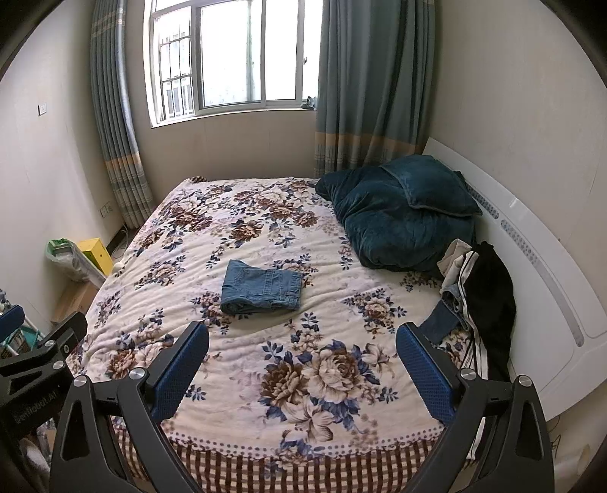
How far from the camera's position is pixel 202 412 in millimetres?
506

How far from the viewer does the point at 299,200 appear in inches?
52.44

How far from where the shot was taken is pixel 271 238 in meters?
1.088

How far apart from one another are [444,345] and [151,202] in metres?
2.402

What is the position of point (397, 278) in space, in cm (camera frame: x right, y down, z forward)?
(41.1, 8.9, 92.5)

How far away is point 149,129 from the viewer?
1.423 m

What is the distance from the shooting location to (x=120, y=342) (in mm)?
626

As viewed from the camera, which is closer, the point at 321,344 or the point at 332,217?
the point at 321,344

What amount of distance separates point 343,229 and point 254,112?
3.639 feet

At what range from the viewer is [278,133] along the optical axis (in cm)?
154.8

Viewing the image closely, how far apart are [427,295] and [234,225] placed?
98.0 centimetres

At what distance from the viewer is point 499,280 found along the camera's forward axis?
0.692 m

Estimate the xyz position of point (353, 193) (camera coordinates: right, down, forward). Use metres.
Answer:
(0.260, -0.317, 1.103)

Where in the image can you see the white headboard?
(539, 266)

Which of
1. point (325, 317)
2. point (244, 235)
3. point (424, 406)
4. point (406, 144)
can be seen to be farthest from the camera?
point (406, 144)

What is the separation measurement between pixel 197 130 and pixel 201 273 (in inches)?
50.35

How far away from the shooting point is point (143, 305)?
30.10 inches

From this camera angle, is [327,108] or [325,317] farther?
[327,108]
